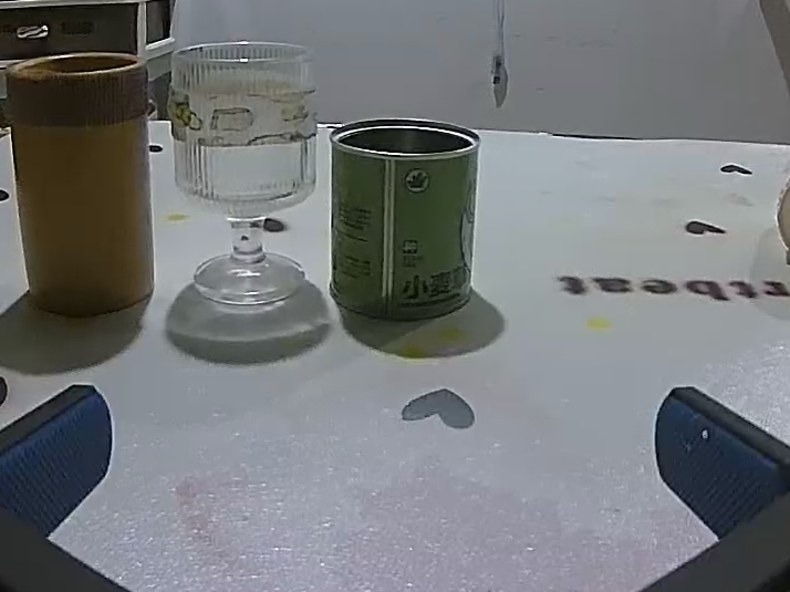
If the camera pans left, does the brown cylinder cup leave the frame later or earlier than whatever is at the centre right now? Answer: later
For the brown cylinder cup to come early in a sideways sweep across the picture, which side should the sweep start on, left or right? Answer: left
